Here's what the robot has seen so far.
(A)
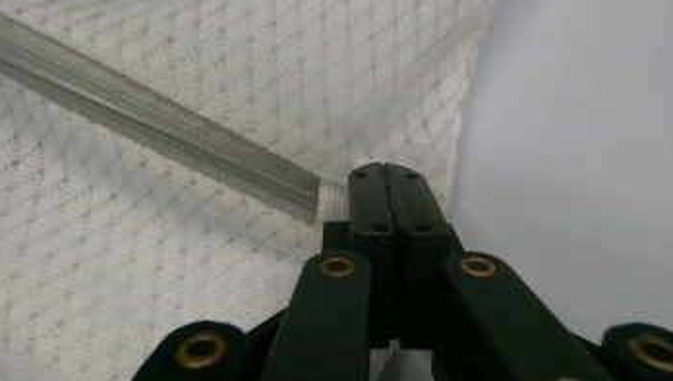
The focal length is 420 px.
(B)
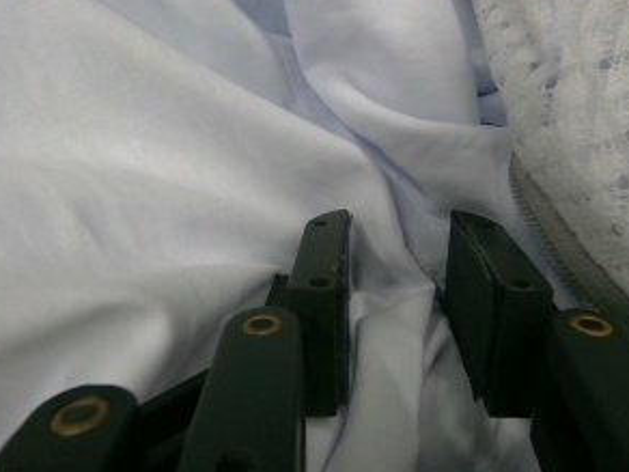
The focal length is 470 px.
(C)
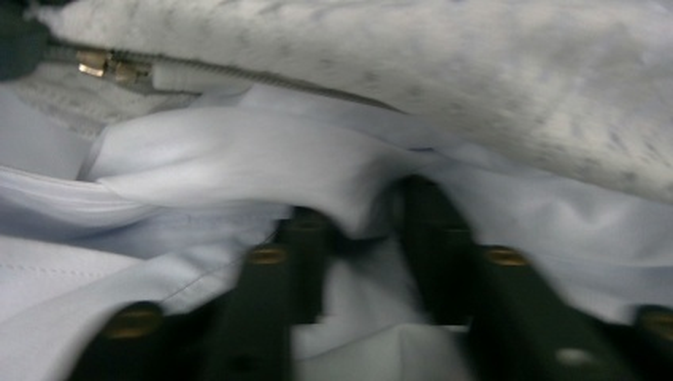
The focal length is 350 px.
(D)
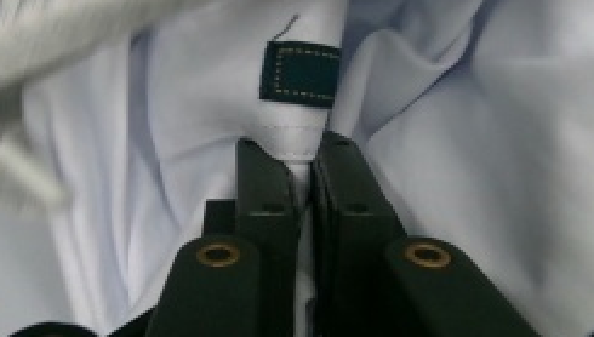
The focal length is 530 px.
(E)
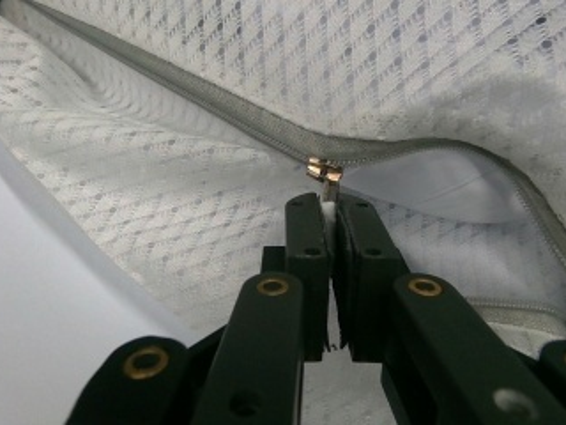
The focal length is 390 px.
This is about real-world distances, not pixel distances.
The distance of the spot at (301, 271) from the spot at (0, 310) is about 119 millimeters.
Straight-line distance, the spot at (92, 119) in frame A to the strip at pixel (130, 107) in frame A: 12 millimeters.
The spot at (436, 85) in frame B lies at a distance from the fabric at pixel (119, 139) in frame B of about 93 millimeters.
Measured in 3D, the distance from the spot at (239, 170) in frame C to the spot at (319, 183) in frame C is 22 millimeters.
